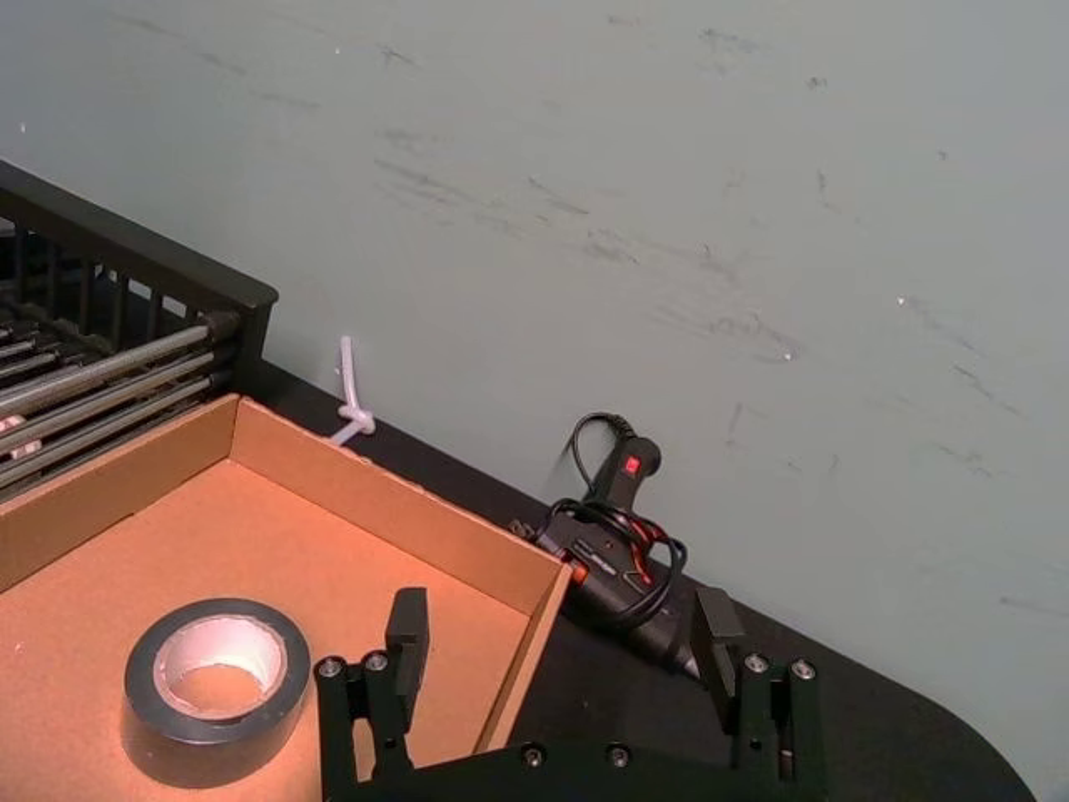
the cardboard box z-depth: 13.3 inches
